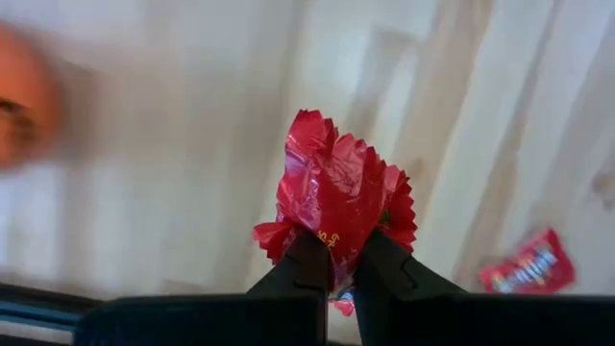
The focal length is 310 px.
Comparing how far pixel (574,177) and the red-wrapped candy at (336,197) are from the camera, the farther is pixel (574,177).
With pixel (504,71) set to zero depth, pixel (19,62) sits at -43 mm.
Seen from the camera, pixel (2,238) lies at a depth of 266 mm.
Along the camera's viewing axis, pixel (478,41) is 238 mm out.
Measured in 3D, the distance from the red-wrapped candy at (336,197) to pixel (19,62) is 240 mm.
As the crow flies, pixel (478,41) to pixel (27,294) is 433 mm.
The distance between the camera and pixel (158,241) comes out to 271 mm.
